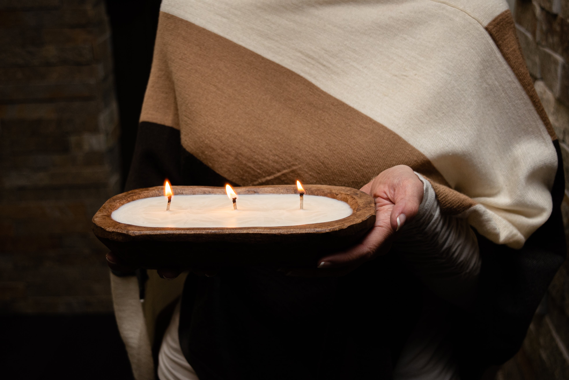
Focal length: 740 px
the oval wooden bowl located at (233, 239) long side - 241 millimeters
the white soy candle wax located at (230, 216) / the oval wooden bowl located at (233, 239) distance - 62 millimeters
